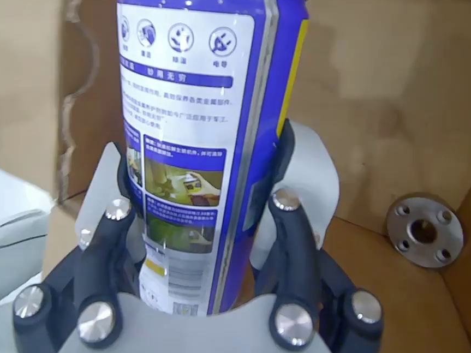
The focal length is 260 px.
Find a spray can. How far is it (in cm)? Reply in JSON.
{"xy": [213, 15], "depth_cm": 6.6}
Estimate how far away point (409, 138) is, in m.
0.215
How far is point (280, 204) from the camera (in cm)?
7.8
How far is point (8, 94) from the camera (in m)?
0.195
